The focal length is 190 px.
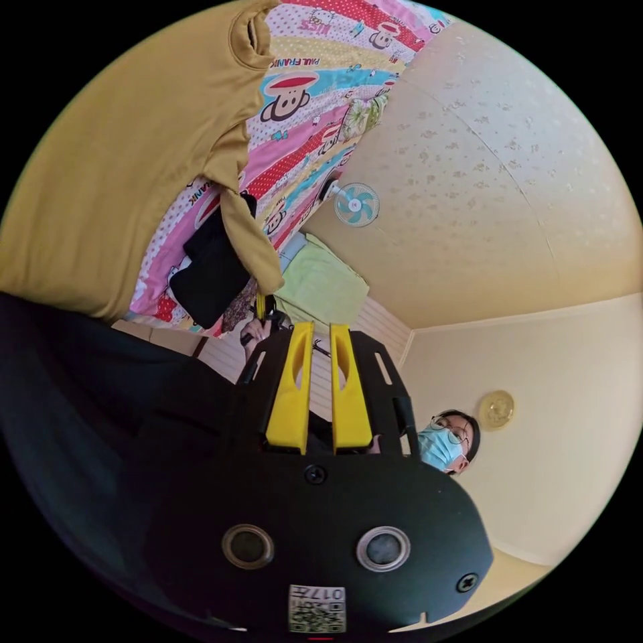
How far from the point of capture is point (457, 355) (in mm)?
2158

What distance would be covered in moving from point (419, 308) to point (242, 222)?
108.28 inches

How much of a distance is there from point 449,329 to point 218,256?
301.2cm

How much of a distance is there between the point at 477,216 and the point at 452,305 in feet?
4.393

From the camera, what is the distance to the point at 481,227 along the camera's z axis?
1.099m

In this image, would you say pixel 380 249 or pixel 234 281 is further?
pixel 380 249

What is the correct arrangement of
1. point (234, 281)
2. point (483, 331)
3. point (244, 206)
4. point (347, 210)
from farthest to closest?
point (483, 331) → point (347, 210) → point (234, 281) → point (244, 206)

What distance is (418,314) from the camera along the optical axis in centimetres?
276.9

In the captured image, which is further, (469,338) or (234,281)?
(469,338)

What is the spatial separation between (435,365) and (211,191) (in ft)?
9.666

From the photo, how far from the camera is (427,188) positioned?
3.585 feet

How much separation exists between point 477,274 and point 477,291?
9.93 inches

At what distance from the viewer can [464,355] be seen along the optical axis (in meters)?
2.045

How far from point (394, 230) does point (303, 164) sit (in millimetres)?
1295

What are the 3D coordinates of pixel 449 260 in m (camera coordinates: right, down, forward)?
(1.257, -0.686, 1.607)

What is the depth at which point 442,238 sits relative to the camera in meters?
1.437

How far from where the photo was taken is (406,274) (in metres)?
2.146

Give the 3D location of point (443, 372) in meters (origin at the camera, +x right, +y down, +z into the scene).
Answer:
(1.611, 0.603, 2.239)

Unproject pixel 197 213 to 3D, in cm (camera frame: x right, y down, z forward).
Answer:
(-30.2, -26.9, 33.4)

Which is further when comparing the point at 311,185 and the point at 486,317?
the point at 486,317

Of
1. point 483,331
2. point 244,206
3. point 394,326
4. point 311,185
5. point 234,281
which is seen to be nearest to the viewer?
point 244,206

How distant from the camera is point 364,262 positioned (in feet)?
7.597

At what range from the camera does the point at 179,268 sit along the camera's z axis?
1.274 ft
